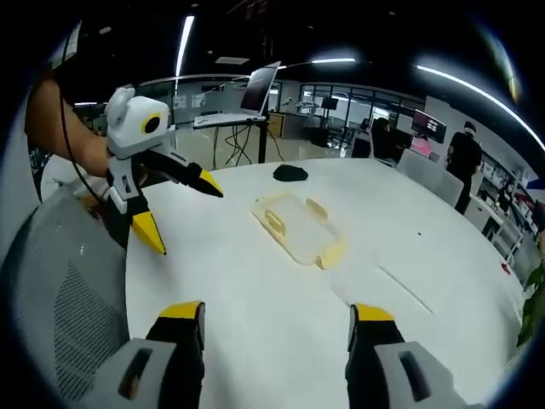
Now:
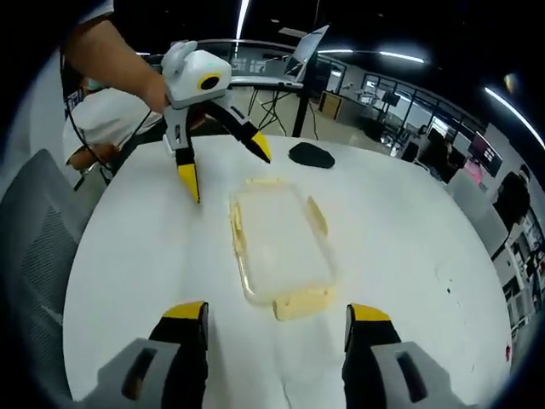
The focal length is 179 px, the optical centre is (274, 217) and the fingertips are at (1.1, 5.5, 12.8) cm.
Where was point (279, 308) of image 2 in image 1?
[322, 260]
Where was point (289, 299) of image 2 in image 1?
[325, 253]
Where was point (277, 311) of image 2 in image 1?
[321, 263]
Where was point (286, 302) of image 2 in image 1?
[324, 256]
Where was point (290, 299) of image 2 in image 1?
[326, 253]
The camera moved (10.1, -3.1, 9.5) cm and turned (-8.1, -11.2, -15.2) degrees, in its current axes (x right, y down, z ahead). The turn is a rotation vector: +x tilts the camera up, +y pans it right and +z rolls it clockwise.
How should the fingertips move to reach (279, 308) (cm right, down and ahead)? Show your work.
In image 1: (322, 260)
Lens distortion: small
With the camera's turn undone = (322, 260) rotated by (8.1, 11.2, 15.2) degrees = (349, 252)
Shift in x = 349 - 279 = 70 px
Pixels from centre = 349 - 274 = 75 px
Depth = (focal length × move right - pixels from centre × move ahead) / shift = (179 × 10.1 - 75 × 9.5) / 70 = (1807.9 - 712.5) / 70 = 1095.4 / 70 = 15.6 cm
Right of the camera ≈ 0.6 cm
Down from the camera ≈ 8.6 cm
From the fingertips = (right, down, depth) - fingertips = (0.6, 8.6, 15.6) - (1.1, 5.5, 12.8) = (-0.5, 3.1, 2.8) cm
Would closing now pinch that exact spot? no
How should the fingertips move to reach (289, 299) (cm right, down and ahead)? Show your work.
In image 1: (325, 253)
Lens distortion: small
With the camera's turn undone = (325, 253) rotated by (8.1, 11.2, 15.2) degrees = (355, 246)
Shift in x = 355 - 289 = 66 px
Pixels from centre = 355 - 274 = 81 px
Depth = (focal length × move right - pixels from centre × move ahead) / shift = (179 × 10.1 - 81 × 9.5) / 66 = (1807.9 - 769.5) / 66 = 1038.4 / 66 = 15.7 cm
Right of the camera ≈ 1.4 cm
Down from the camera ≈ 7.8 cm
From the fingertips = (right, down, depth) - fingertips = (1.4, 7.8, 15.7) - (1.1, 5.5, 12.8) = (0.3, 2.3, 2.9) cm
Would closing now pinch that exact spot? no
